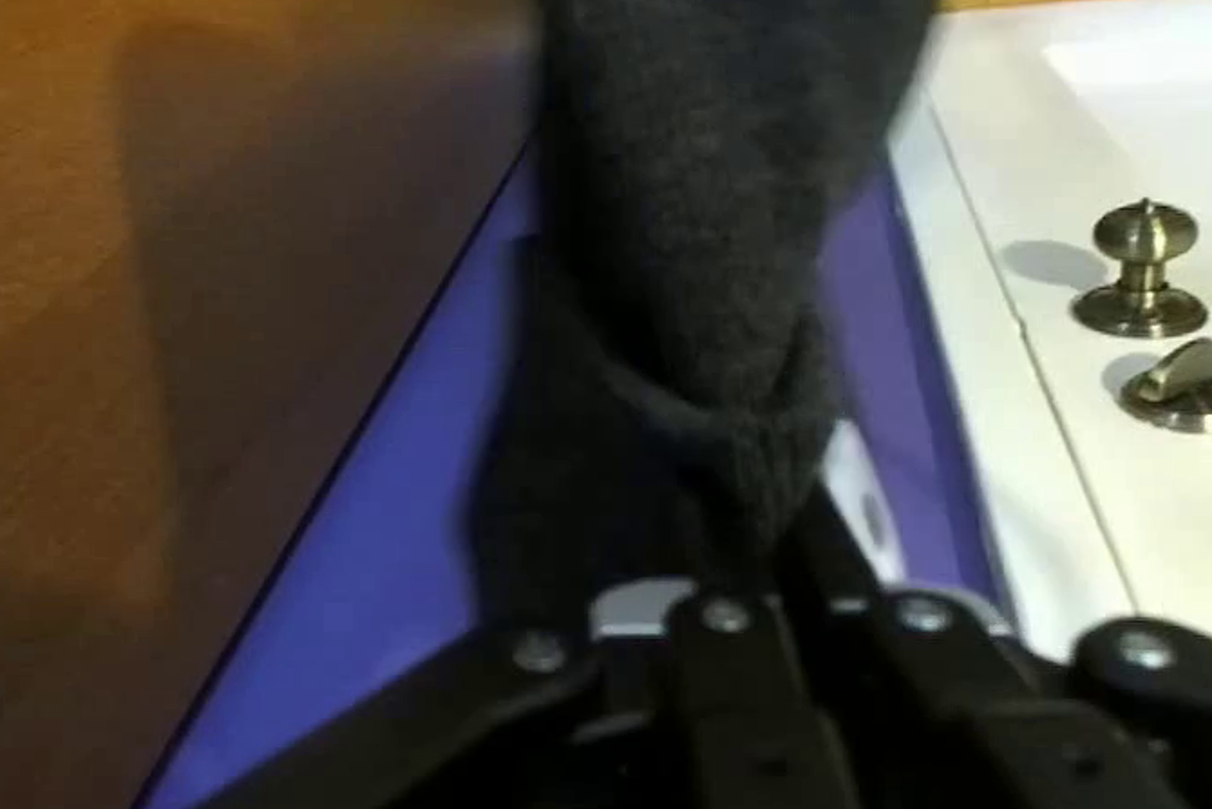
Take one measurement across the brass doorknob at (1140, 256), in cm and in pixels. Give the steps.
Physical size ~ 7.3 cm
Edges: (1140, 201), (1140, 337)
Size in the image = 337 - 201 = 136 px
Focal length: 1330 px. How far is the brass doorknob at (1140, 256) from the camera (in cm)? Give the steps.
Distance from the camera = focal length * physical size / size in the image = 1330 * 7.3 / 136 = 71.4 cm
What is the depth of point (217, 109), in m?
0.529
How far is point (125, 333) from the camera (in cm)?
44.7
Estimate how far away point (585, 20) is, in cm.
14.6
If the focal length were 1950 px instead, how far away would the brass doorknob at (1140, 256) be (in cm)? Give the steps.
Distance from the camera = focal length * physical size / size in the image = 1950 * 7.3 / 136 = 104.7 cm
